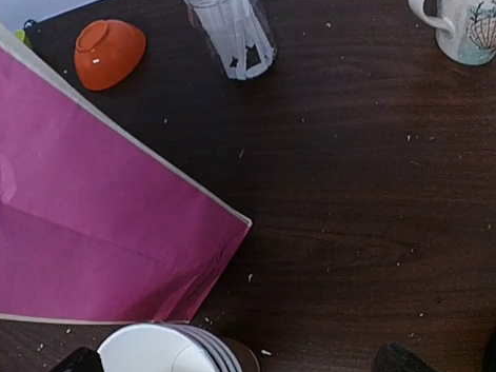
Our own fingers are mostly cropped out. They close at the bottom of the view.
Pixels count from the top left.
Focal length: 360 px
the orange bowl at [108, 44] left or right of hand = Left.
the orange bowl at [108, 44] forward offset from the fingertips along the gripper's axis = 41.0cm.
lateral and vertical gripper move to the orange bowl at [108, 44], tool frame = Left by 16.7cm and up by 7.8cm.
